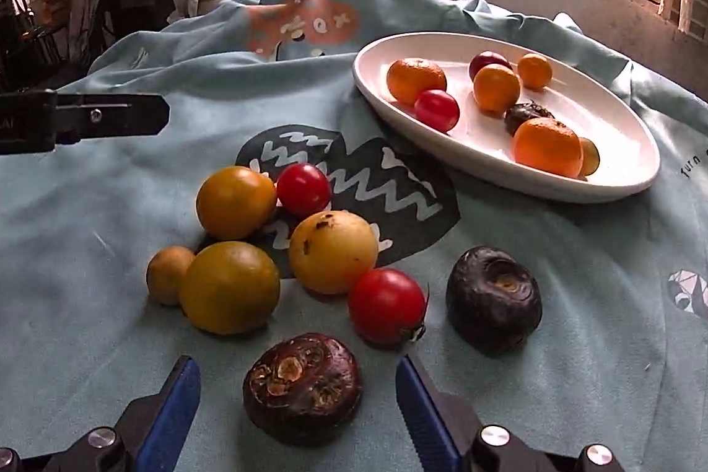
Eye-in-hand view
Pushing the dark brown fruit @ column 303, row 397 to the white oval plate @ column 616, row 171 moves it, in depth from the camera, farther
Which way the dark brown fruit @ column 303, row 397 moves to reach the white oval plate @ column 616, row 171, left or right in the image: right.
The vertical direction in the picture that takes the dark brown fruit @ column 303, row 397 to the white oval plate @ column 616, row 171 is up.
